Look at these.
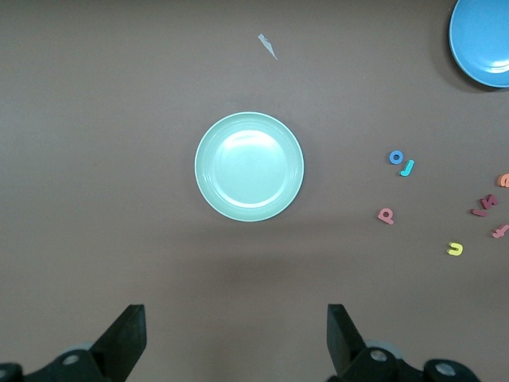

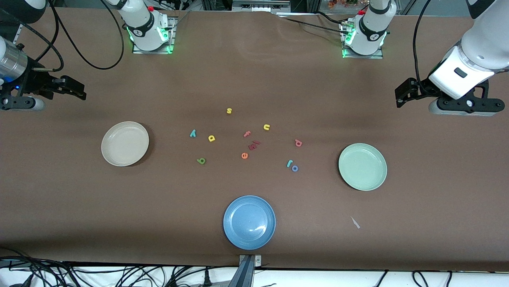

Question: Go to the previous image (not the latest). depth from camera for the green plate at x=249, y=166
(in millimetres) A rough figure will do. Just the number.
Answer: 576

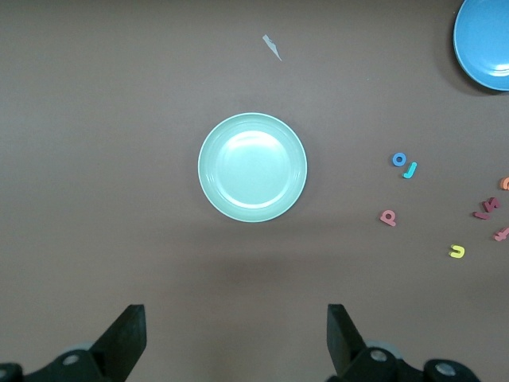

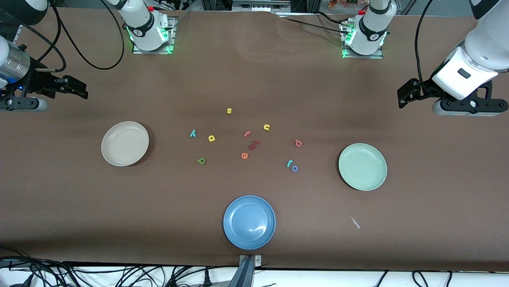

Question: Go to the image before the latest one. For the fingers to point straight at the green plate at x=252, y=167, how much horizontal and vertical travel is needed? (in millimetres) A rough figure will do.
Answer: right 1 and up 76

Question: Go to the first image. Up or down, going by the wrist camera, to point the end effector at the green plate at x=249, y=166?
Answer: up

